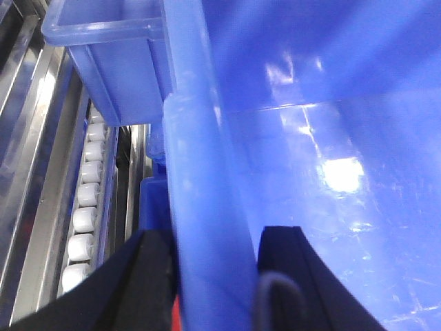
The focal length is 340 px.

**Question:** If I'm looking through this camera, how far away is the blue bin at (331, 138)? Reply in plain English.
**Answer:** The distance from the camera to the blue bin at (331, 138) is 0.317 m.

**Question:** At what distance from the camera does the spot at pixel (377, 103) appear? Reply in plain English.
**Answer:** The camera sees the spot at pixel (377, 103) at a depth of 0.334 m.

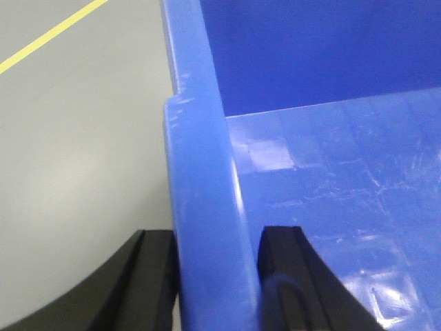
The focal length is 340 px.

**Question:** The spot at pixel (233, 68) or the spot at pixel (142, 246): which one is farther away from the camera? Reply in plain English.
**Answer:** For the spot at pixel (233, 68) versus the spot at pixel (142, 246), the deeper object is the spot at pixel (233, 68).

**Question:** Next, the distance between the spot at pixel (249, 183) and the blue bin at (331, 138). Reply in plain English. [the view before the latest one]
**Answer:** The 3D distance between the spot at pixel (249, 183) and the blue bin at (331, 138) comes to 0.089 m.

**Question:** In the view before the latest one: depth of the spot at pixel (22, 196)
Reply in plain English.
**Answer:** The camera sees the spot at pixel (22, 196) at a depth of 0.449 m.

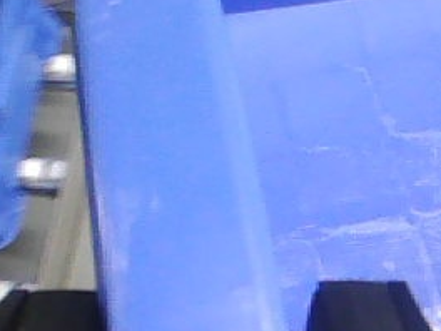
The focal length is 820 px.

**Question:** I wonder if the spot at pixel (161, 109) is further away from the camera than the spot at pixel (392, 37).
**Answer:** No

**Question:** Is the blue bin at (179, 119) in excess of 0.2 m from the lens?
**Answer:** No

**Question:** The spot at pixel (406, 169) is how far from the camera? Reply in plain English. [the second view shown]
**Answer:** The depth at the spot at pixel (406, 169) is 0.303 m.

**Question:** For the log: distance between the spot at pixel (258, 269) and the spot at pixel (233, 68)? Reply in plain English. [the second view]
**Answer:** A straight line from the spot at pixel (258, 269) to the spot at pixel (233, 68) would be 0.190 m long.

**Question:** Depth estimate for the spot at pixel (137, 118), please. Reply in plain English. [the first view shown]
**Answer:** The distance between the lens and the spot at pixel (137, 118) is 0.516 m.

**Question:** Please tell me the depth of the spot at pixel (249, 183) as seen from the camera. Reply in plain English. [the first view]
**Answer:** From the lens, the spot at pixel (249, 183) is about 0.302 m away.

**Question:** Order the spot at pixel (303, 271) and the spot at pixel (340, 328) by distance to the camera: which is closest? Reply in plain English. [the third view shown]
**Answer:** Comparing how far the spot at pixel (303, 271) and the spot at pixel (340, 328) are from the camera, the nearer is the spot at pixel (340, 328).

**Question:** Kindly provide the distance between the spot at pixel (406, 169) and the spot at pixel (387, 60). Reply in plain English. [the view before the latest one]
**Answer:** Between the spot at pixel (406, 169) and the spot at pixel (387, 60), the distance is 0.097 m.

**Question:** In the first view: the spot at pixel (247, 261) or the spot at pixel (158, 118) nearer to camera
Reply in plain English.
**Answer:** Looking at the spot at pixel (247, 261) and the spot at pixel (158, 118), the camera sits closer to the spot at pixel (247, 261).

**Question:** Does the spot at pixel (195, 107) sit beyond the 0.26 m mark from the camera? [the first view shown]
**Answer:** No

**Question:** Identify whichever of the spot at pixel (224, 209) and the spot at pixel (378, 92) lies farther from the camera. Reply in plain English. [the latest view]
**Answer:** Comparing how far the spot at pixel (224, 209) and the spot at pixel (378, 92) are from the camera, the farther is the spot at pixel (378, 92).

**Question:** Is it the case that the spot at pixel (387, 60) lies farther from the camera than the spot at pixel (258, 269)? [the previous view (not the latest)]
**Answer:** Yes

